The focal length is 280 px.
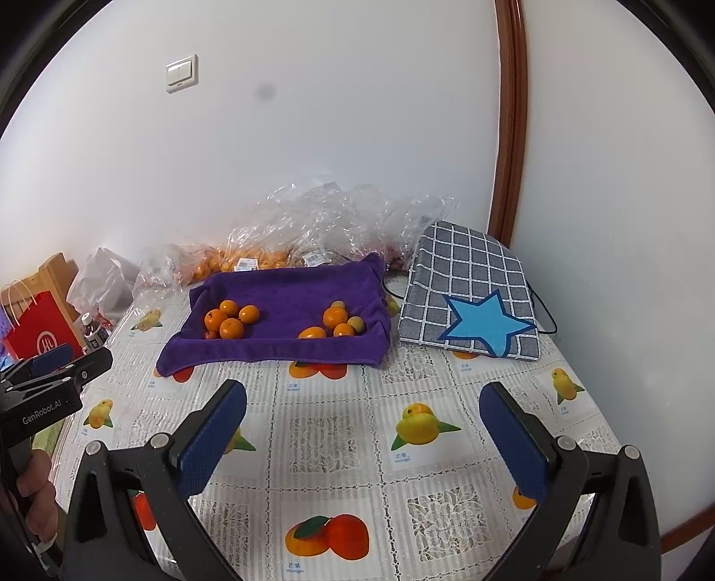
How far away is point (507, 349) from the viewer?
0.376 meters

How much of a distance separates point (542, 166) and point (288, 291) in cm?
63.9

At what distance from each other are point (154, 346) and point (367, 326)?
0.396 m

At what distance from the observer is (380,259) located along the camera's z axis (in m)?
0.538

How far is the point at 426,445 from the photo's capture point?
11.11 inches

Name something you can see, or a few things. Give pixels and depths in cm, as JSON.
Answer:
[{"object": "purple towel", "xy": [286, 295], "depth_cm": 51.9}, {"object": "blue star", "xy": [488, 323], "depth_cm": 42.0}]

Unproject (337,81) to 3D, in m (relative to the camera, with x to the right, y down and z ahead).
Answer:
(-0.056, -0.496, 0.467)

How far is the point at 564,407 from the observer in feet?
0.976

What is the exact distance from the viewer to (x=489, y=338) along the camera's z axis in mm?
394

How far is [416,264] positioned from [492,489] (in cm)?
41.1

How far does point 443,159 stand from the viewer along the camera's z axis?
59.9 cm

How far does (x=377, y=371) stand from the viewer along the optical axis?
0.378 meters

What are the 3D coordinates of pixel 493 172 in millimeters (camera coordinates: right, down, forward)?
(353, -354, 621)

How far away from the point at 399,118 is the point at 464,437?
64.1 cm

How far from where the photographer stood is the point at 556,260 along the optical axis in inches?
19.62

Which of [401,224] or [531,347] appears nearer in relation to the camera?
[531,347]

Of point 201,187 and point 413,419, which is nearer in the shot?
point 413,419

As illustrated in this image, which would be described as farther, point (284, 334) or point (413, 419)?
point (284, 334)
